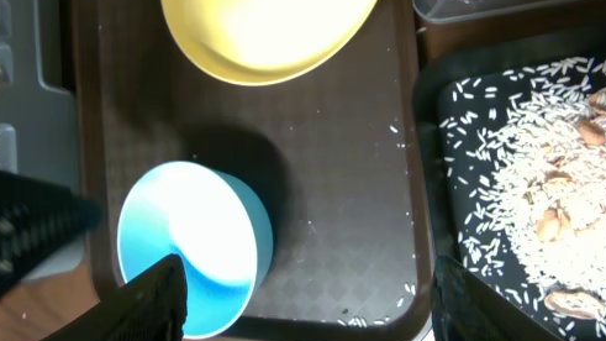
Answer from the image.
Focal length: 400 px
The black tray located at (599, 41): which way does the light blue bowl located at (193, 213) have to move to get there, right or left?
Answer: Right
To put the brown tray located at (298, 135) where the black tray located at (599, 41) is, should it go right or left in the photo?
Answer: Right
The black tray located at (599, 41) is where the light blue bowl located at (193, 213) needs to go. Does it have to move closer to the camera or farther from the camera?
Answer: Closer
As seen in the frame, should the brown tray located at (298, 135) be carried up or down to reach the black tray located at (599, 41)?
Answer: Up
